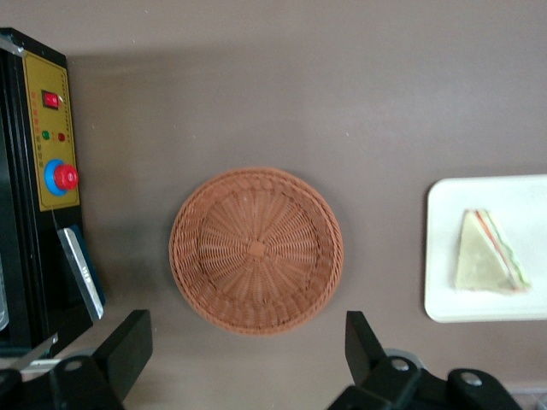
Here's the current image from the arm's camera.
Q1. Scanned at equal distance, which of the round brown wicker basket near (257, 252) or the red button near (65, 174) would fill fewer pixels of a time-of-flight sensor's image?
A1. the red button

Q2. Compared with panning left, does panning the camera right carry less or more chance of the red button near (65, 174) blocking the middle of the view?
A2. less

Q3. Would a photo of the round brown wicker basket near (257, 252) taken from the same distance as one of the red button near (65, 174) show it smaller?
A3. no

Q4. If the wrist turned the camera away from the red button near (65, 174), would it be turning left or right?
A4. right

